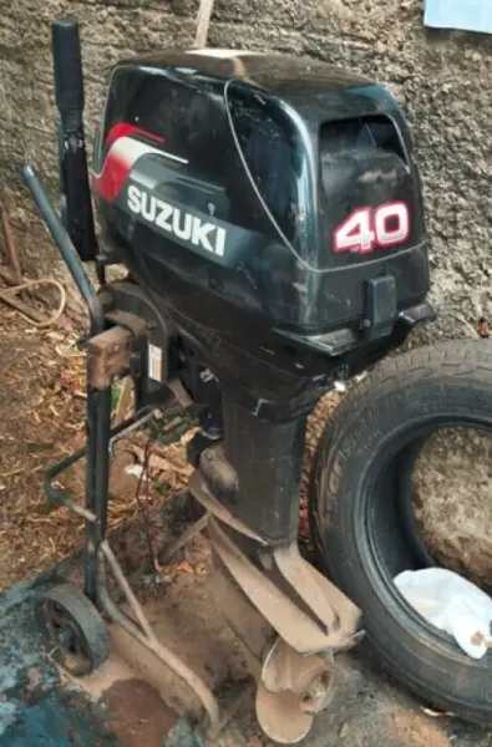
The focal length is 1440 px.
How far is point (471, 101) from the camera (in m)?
2.56
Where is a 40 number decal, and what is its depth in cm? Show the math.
Pixel: (373, 228)
Endpoints: (333, 242), (409, 216)
Size in the image = √((409 - 333)² + (242 - 216)²) = 80 px
Actual size ≈ 12.0 cm
Distance = focal length × actual size / size in the image = 1440 × 12.0 / 80 = 216.0 cm
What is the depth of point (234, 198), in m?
2.12
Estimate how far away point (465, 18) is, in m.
2.49
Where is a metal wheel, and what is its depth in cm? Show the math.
Pixel: (72, 630)
Endpoints: (54, 588), (92, 670)
Size in the image = √((92 - 54)² + (670 - 588)²) = 90 px
Actual size ≈ 16.9 cm
Distance = focal length × actual size / size in the image = 1440 × 16.9 / 90 = 270.4 cm
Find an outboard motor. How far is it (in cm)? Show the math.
Pixel: (238, 310)
Endpoints: (223, 51), (273, 738)
Size in the image = √((273 - 223)² + (738 - 51)²) = 689 px
Actual size ≈ 107.0 cm
Distance = focal length × actual size / size in the image = 1440 × 107.0 / 689 = 223.6 cm
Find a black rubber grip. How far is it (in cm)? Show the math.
Pixel: (67, 66)
Endpoints: (64, 20), (70, 111)
Size in the image = √((70 - 64)² + (111 - 20)²) = 91 px
Actual size ≈ 15.1 cm
Distance = focal length × actual size / size in the image = 1440 × 15.1 / 91 = 238.9 cm
